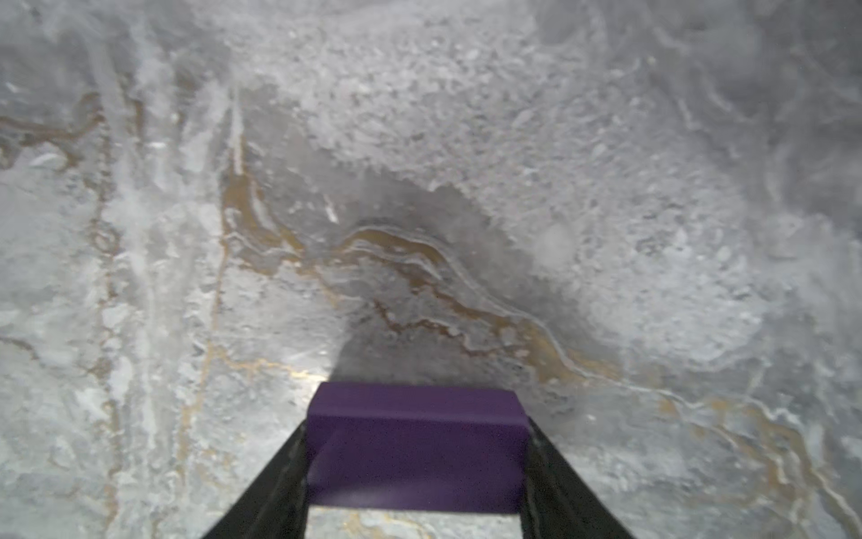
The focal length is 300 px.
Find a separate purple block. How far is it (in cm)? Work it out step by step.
Position in the image: (420, 448)
Edges: (306, 443), (526, 453)
Size in the image = sqrt((526 - 306)^2 + (453 - 443)^2) = 220 px
Real size: about 6.0 cm
Depth = focal length * real size / size in the image = 300 * 6.0 / 220 = 8.2 cm
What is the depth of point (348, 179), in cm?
9.3
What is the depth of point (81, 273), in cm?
10.2
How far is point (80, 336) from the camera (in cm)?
10.6
